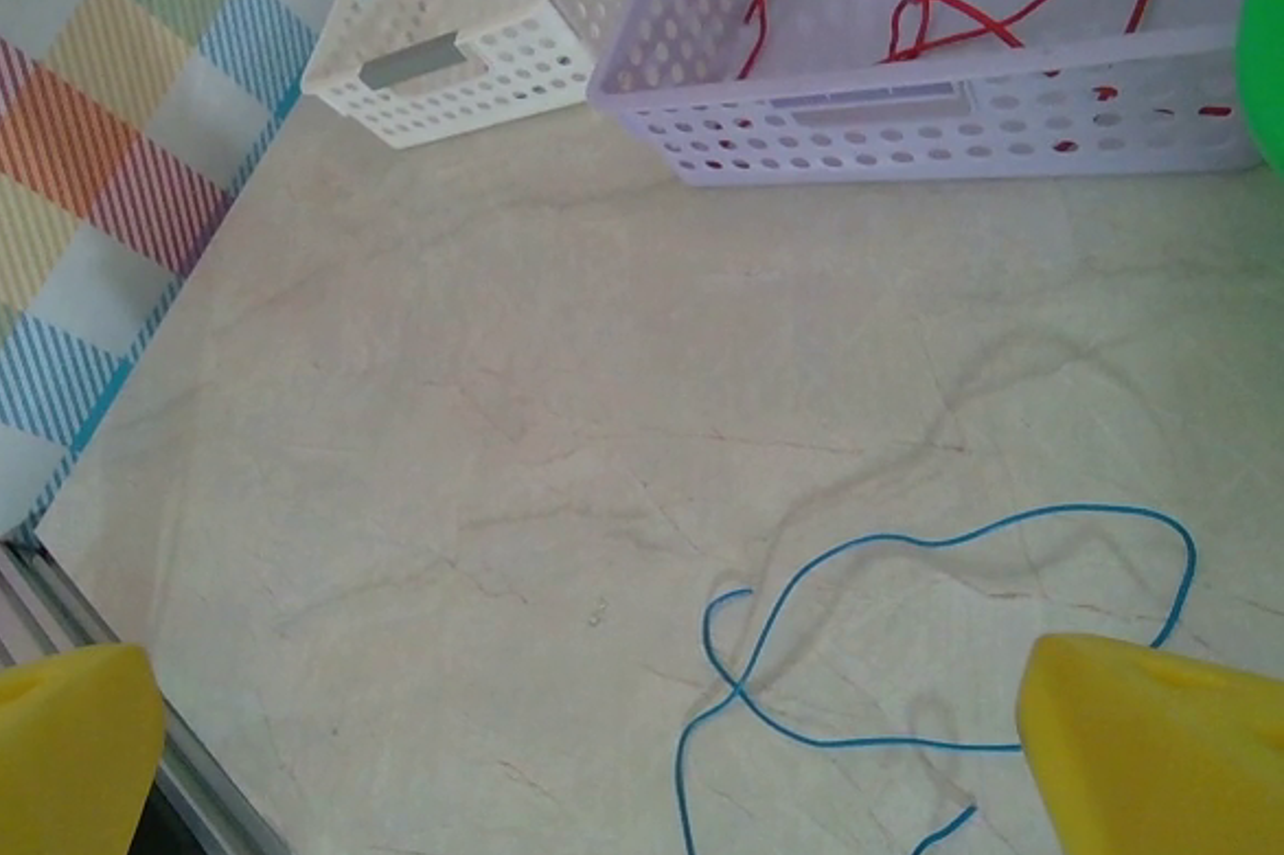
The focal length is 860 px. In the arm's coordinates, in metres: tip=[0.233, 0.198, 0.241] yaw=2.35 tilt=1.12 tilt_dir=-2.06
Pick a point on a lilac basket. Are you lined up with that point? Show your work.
Lilac basket: at (934, 117)
Going straight down, the gripper lands at: (980, 828)
Error right in the picture ≈ 0.050 m (measured parallel to the ground, though from here the point appears left of the landing spot)
Error up in the picture ≈ 0.227 m
Picture right, in the arm's axes = (cos(yaw), sin(yaw)) = (cos(2.35), sin(2.35)) = (-0.703, 0.711)
Picture up, in the arm's axes = (-sin(yaw), cos(yaw)) = (-0.711, -0.703)
Move = error right × picture right + error up × picture up = 0.050 × (-0.703, 0.711) + 0.227 × (-0.711, -0.703) = (-0.197, -0.124) m
New position = tip + move = (0.233, 0.198) + (-0.197, -0.124) = (0.036, 0.074) m
Distance to move = √((-0.197)² + (-0.124)²) = 0.233 m
Lined up (within 0.02 m)? 0.233 ≥ 0.02, so no
